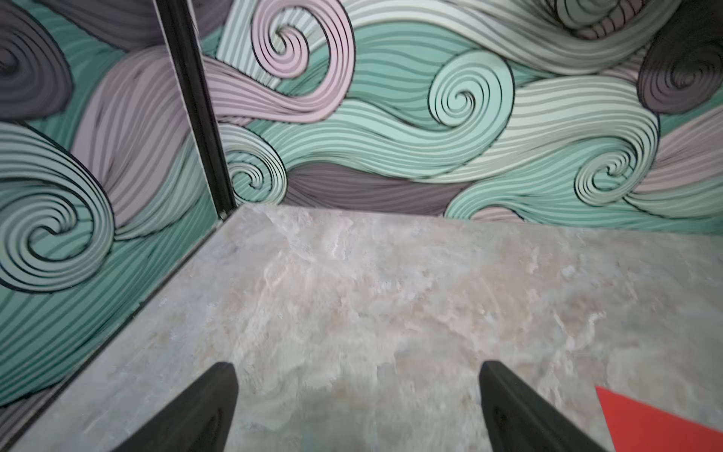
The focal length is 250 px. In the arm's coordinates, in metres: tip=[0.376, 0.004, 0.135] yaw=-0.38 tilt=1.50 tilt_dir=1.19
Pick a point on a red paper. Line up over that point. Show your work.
Red paper: pixel (646, 429)
Spot straight below the gripper: below the image
Gap right in the image ≈ 0.245 m
Gap up in the image ≈ 0.044 m
Image right, in the arm's axes = (cos(yaw), sin(yaw)) = (cos(-0.38), sin(-0.38)) = (0.929, -0.371)
Image up, in the arm's axes = (-sin(yaw), cos(yaw)) = (0.371, 0.929)
Move = gap right × image right + gap up × image up = 0.245 × (0.929, -0.371) + 0.044 × (0.371, 0.929) = (0.244, -0.050) m
Target = tip + move = (0.376, 0.004) + (0.244, -0.050) = (0.620, -0.046) m
Distance to move = √(0.244² + (-0.050)²) = 0.249 m
Lined up before moving (within 0.02 m)? 0.249 ≥ 0.02, so no
